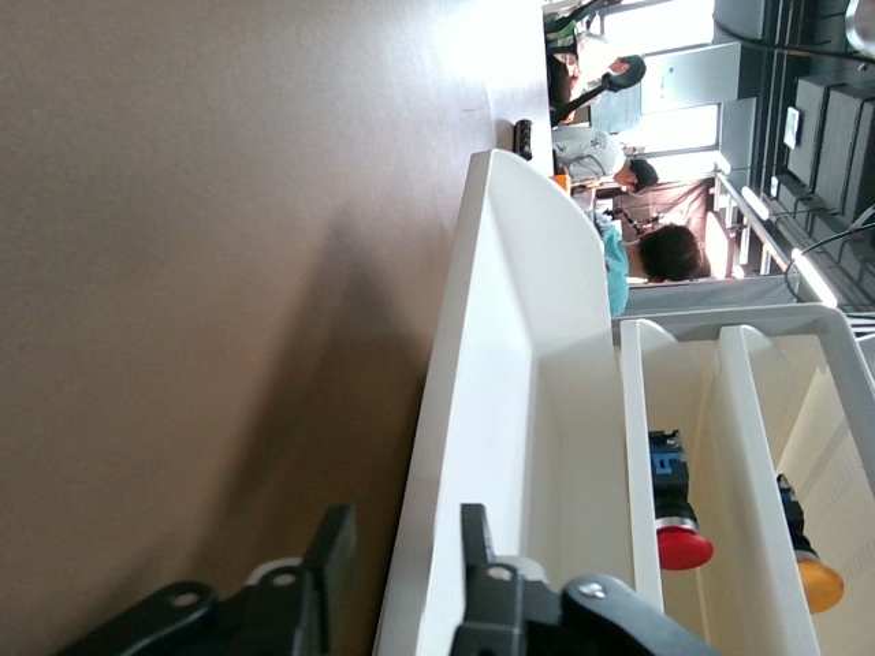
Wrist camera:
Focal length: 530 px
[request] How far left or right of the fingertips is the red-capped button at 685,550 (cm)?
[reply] That's 14.5 centimetres right.
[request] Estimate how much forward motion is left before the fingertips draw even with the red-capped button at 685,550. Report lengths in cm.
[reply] 12.2 centimetres or so.
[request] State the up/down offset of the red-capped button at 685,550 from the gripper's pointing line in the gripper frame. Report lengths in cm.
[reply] 6.9 centimetres down relative to the gripper axis.
